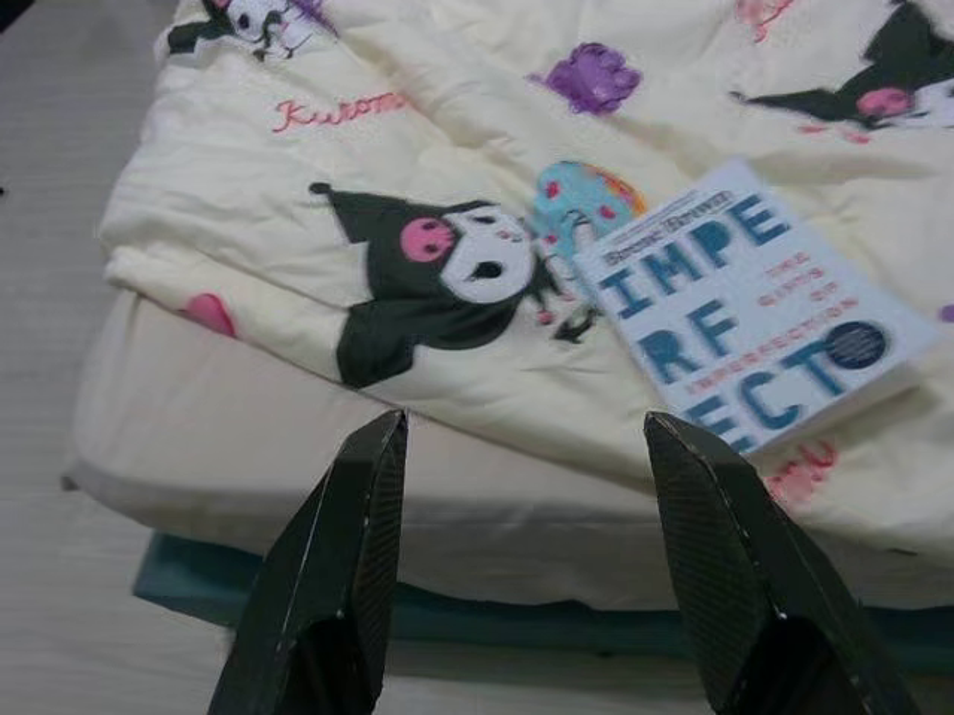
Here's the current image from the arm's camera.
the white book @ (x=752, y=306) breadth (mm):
144
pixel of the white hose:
Not in frame
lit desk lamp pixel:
Lit desk lamp not found
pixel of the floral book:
Floral book not found
